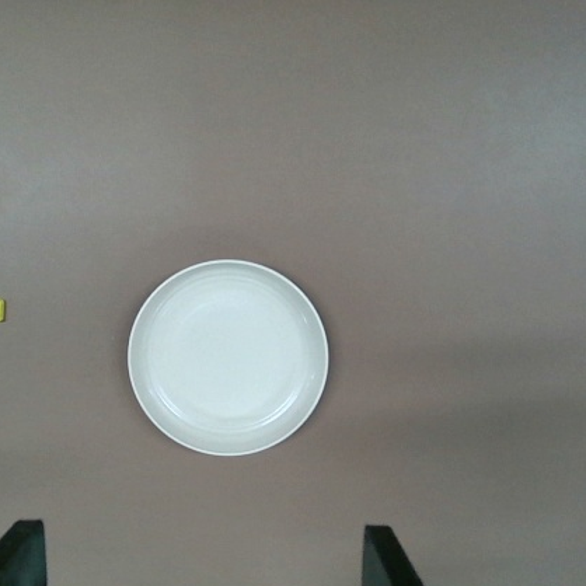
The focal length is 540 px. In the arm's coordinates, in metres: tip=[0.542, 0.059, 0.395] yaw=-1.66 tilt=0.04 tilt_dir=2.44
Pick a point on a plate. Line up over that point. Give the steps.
Plate: at (227, 342)
Where the gripper would land: (240, 338)
Error right in the image: about -0.013 m
Error up in the image: about -0.004 m
Image right, in the arm's axes = (cos(yaw), sin(yaw)) = (cos(-1.66), sin(-1.66)) = (-0.089, -0.996)
Image up, in the arm's axes = (-sin(yaw), cos(yaw)) = (0.996, -0.089)
Move = error right * image right + error up * image up = -0.013 * (-0.089, -0.996) + (-0.004) * (0.996, -0.089) = (-0.003, 0.013) m
New position = tip + move = (0.542, 0.059) + (-0.003, 0.013) = (0.539, 0.072) m
Distance to move = sqrt((-0.003)^2 + 0.013^2) = 0.013 m
Lined up to begin with (within 0.02 m)? 0.013 < 0.02, so yes
